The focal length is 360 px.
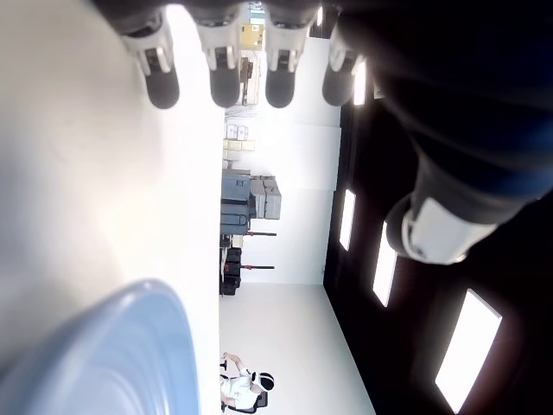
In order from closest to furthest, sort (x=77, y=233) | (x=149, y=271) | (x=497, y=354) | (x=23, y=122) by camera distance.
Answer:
1. (x=23, y=122)
2. (x=77, y=233)
3. (x=149, y=271)
4. (x=497, y=354)

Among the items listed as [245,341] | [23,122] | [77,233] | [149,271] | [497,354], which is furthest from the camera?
[245,341]

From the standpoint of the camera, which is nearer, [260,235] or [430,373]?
[430,373]

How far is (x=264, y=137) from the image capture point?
153.11 inches

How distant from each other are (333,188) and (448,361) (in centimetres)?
254.7

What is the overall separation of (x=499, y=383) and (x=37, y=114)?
2.678m

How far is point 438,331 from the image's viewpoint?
95.80 inches

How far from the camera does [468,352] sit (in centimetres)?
202.8

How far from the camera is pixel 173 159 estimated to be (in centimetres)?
19.1

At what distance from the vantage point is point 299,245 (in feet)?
14.420

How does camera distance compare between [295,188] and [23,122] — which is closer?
[23,122]

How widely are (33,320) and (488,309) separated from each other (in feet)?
8.077

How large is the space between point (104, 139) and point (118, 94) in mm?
16

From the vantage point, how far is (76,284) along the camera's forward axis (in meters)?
0.082

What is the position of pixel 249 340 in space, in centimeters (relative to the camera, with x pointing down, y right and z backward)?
(127.0, -26.3, -348.1)

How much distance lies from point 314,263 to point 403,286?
1.691 meters

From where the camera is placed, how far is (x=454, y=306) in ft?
7.600

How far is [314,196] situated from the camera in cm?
419.7

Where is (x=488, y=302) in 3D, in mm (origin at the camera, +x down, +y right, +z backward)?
(607, 1470, -2081)

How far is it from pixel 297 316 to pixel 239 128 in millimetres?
2161

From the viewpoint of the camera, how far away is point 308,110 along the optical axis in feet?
12.669

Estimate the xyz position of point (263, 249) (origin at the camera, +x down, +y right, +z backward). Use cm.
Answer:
(42.2, -14.7, -433.3)

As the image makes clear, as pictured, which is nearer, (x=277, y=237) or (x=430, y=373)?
(x=430, y=373)
